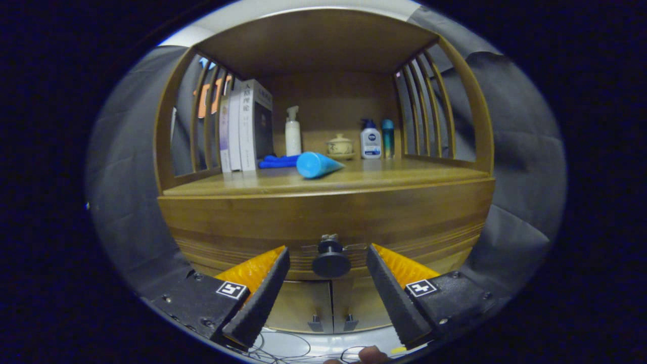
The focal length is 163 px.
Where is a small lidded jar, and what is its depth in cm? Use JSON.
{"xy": [339, 146], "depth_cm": 51.0}
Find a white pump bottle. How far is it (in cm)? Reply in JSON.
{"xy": [293, 132], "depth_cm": 50.5}
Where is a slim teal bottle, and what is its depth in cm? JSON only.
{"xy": [387, 136], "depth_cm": 54.8}
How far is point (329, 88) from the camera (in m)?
0.517
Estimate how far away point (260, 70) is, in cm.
36.5
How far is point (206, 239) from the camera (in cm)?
15.0
